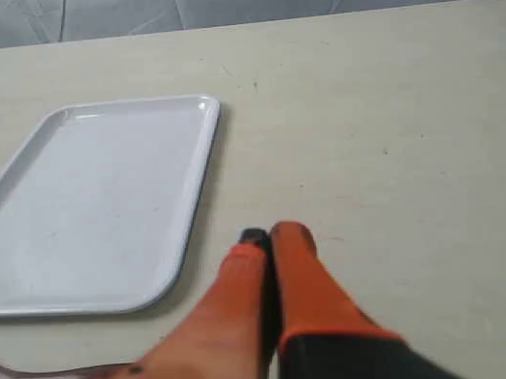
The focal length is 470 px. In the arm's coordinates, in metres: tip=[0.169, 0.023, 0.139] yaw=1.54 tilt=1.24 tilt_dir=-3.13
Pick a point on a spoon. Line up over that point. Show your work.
Spoon: pixel (16, 373)
Spot straight below the gripper: below the picture
Error right in the picture ≈ -0.169 m
Error up in the picture ≈ 0.061 m
Picture right, in the arm's axes = (cos(yaw), sin(yaw)) = (cos(1.54), sin(1.54)) = (0.031, 1.000)
Picture up, in the arm's axes = (-sin(yaw), cos(yaw)) = (-1.000, 0.031)
Move = error right · picture right + error up · picture up = -0.169 · (0.031, 1.000) + 0.061 · (-1.000, 0.031) = (-0.066, -0.167) m
Goal = tip + move = (0.169, 0.023) + (-0.066, -0.167) = (0.103, -0.144) m
Length of the move = √((-0.066)² + (-0.167)²) = 0.180 m
Already lined up (within 0.02 m)? 0.180 ≥ 0.02, so no
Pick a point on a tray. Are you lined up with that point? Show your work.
Tray: pixel (84, 203)
Spot straight below the gripper: below the picture
Error right in the picture ≈ -0.173 m
Error up in the picture ≈ 0.207 m
Picture right, in the arm's axes = (cos(yaw), sin(yaw)) = (cos(1.54), sin(1.54)) = (0.031, 1.000)
Picture up, in the arm's axes = (-sin(yaw), cos(yaw)) = (-1.000, 0.031)
Move = error right · picture right + error up · picture up = -0.173 · (0.031, 1.000) + 0.207 · (-1.000, 0.031) = (-0.212, -0.167) m
Goal = tip + move = (0.169, 0.023) + (-0.212, -0.167) = (-0.043, -0.144) m
Length of the move = √((-0.212)² + (-0.167)²) = 0.270 m
Lined up (within 0.02 m)? 0.270 ≥ 0.02, so no
